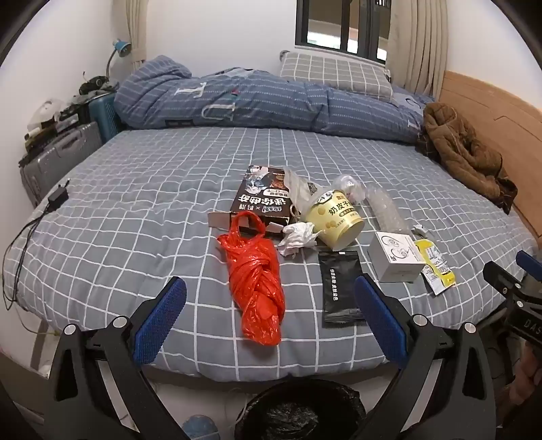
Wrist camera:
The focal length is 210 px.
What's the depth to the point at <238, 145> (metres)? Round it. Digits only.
0.66
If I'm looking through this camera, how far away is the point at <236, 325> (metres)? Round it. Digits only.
0.22
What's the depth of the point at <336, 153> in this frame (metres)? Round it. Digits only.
0.66
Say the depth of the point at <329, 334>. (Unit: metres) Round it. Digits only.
0.21
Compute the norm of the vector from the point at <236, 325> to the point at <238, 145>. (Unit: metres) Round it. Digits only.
0.58
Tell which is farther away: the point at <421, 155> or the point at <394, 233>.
point at <421, 155>
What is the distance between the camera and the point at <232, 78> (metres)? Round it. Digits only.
0.75
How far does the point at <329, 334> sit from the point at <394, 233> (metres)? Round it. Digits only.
0.21
